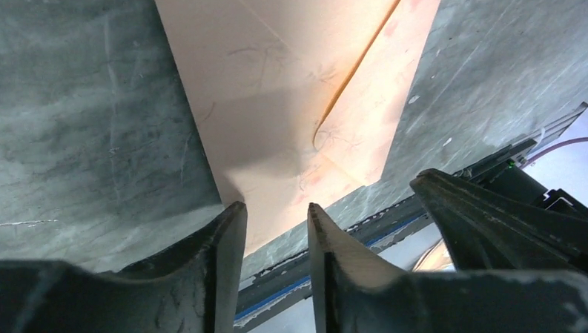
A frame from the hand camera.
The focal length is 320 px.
**Please report the distance between the lens and pixel [254, 188]. Reply in plain English.**
6.1 inches from the camera.

**Compare the depth of pixel [59, 134] and pixel [55, 244]; which is closer to the camera? Reply in plain English.**
Pixel [59, 134] is closer to the camera.

**How far away from the viewer does pixel [414, 108] sit? Reply in plain English.**
The camera is 7.7 inches from pixel [414, 108].

